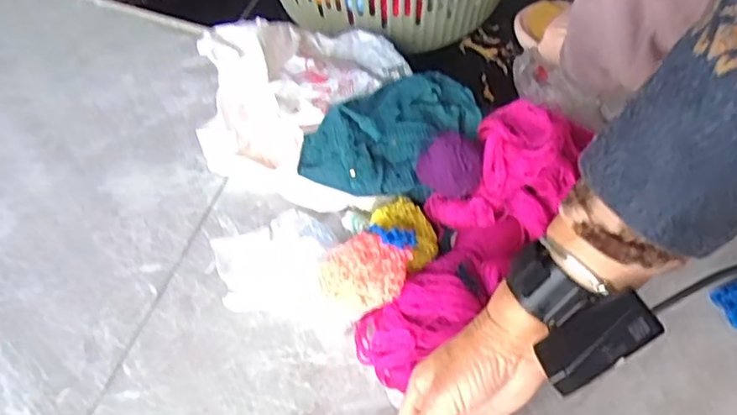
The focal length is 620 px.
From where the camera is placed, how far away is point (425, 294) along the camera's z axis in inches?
23.39

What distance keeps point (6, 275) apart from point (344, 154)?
42.7 centimetres

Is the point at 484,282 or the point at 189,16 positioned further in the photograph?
the point at 189,16

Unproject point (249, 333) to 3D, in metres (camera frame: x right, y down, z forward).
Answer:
(-0.128, 0.136, 0.672)

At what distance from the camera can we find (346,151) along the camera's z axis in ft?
2.10

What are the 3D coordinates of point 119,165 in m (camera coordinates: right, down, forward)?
(-0.320, -0.055, 0.800)

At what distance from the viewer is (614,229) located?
364 millimetres

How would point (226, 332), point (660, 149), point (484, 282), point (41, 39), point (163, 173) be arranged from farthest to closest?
point (41, 39) > point (163, 173) > point (226, 332) > point (484, 282) > point (660, 149)

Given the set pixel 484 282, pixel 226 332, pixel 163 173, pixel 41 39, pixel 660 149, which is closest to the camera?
pixel 660 149

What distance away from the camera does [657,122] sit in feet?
1.11

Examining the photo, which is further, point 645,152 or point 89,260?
point 89,260

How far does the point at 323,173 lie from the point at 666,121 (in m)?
0.37

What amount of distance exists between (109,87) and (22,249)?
254mm

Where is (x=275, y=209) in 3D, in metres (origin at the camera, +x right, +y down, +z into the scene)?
(-0.112, 0.003, 0.748)

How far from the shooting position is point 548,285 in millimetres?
390

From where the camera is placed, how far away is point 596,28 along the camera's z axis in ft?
1.97

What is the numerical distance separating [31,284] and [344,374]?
1.248 ft

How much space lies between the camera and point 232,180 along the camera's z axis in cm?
76.4

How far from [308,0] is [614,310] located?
0.56 metres

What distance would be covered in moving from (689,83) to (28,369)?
0.68m

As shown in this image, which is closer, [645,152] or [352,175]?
[645,152]

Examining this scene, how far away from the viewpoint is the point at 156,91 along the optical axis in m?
0.85

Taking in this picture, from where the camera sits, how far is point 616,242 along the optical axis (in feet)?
1.20
